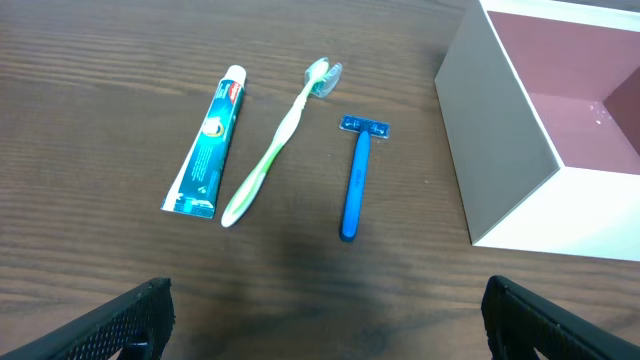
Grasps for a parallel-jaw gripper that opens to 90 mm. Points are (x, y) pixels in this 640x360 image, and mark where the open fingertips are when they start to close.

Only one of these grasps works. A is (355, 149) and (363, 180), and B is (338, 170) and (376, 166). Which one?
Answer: B

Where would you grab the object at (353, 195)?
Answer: [[336, 167], [378, 181]]

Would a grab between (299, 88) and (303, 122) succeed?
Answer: No

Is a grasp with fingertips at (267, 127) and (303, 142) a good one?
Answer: Yes

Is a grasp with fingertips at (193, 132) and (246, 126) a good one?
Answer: Yes

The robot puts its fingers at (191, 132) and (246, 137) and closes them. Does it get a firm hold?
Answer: Yes

